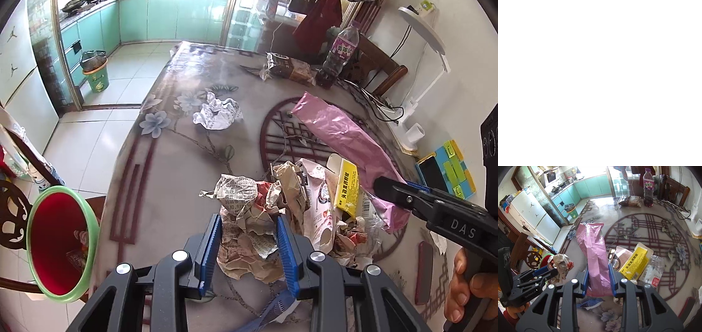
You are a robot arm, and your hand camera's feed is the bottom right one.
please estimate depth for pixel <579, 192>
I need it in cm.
228.6 cm
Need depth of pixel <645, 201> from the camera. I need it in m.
0.371 m
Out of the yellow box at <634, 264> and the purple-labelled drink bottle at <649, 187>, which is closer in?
The yellow box
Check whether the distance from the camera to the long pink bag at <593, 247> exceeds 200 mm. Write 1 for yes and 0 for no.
0
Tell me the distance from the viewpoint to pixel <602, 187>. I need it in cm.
196.9 cm
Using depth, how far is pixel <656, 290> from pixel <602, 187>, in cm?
269.3 cm
